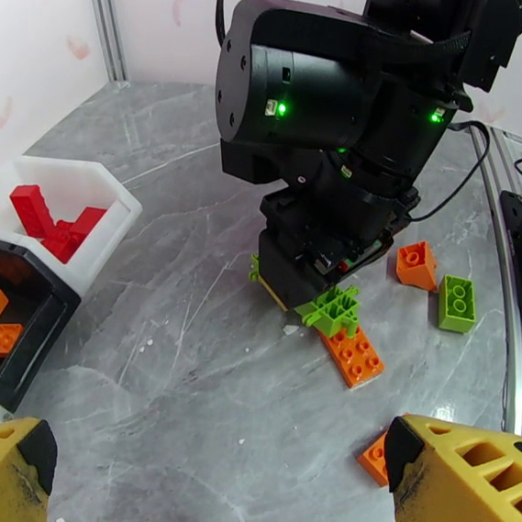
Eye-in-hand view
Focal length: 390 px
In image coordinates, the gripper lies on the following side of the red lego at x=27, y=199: right.
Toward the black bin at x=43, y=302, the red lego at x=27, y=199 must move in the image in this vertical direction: down.
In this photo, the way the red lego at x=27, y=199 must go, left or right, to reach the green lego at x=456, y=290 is right.
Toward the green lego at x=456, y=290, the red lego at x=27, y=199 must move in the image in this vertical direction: down.
